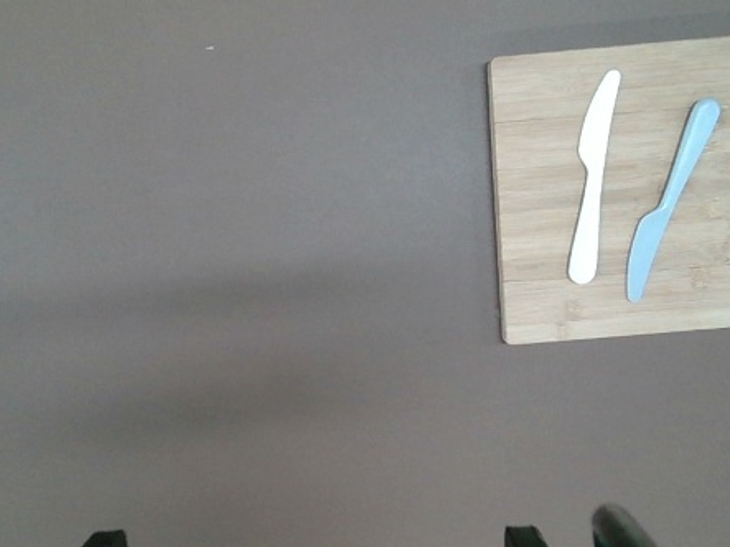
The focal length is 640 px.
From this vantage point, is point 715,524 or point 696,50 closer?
point 696,50

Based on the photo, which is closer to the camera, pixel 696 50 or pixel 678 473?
pixel 696 50

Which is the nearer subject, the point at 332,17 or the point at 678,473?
the point at 332,17

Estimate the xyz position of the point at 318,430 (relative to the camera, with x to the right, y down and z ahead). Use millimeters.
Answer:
(-41, 141, 563)

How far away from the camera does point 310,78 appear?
536 millimetres

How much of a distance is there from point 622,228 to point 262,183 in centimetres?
30.3

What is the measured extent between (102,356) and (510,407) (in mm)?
363

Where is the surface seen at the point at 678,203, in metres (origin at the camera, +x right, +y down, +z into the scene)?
(0.259, -0.058, 0.531)

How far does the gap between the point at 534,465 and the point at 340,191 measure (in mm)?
298

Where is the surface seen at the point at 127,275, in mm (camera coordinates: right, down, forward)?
(-206, 3, 552)

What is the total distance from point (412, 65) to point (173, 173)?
0.720 feet

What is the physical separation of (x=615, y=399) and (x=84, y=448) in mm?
478

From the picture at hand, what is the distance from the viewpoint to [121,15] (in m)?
0.532

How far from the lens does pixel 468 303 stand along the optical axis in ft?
1.812

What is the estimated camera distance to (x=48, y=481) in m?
0.569

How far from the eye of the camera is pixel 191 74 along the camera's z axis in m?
0.536

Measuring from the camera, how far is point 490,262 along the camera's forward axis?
549 mm

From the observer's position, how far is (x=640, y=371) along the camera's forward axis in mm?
557

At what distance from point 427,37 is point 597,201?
0.638 ft

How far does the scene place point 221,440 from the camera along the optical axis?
565 millimetres

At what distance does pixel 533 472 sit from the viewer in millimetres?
566
